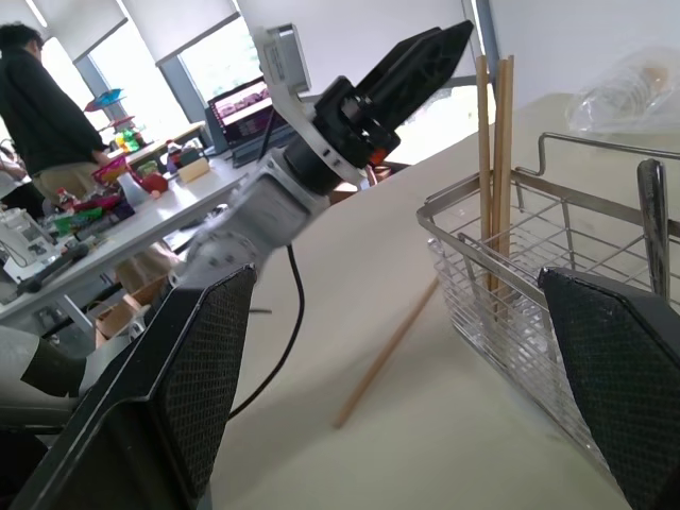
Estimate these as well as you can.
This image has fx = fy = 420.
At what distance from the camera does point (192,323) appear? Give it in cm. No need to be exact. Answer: approximately 7 cm
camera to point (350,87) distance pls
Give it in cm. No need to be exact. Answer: approximately 29 cm
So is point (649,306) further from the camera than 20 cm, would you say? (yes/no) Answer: no
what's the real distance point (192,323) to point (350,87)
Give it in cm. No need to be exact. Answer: approximately 25 cm
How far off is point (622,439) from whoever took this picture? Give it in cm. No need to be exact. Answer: approximately 7 cm
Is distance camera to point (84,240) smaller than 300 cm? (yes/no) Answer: yes
